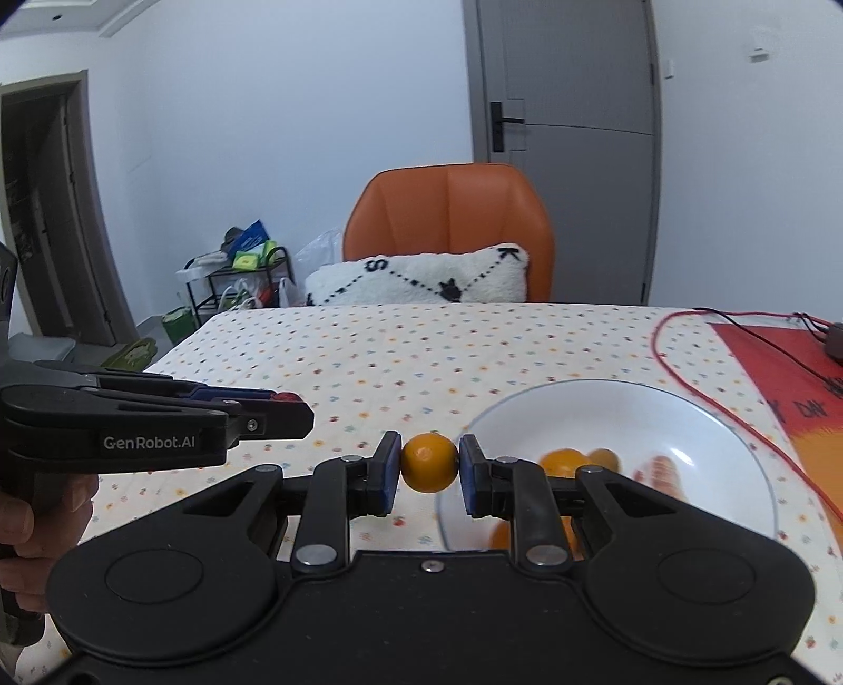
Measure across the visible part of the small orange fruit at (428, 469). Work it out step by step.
Real span ≈ 2.0 cm
Edge pixels: (427, 433), (429, 493)
Span in pixels = sqrt((429 - 427)^2 + (493 - 433)^2) = 60 px
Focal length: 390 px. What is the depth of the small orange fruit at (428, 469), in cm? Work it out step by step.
Distance from the camera = focal length * real span / span in pixels = 390 * 2.0 / 60 = 13.0 cm
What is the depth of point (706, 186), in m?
1.096
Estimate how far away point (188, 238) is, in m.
2.057
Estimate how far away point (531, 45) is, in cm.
132.7
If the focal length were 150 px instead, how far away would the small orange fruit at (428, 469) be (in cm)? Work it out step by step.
Distance from the camera = focal length * real span / span in pixels = 150 * 2.0 / 60 = 5.0 cm
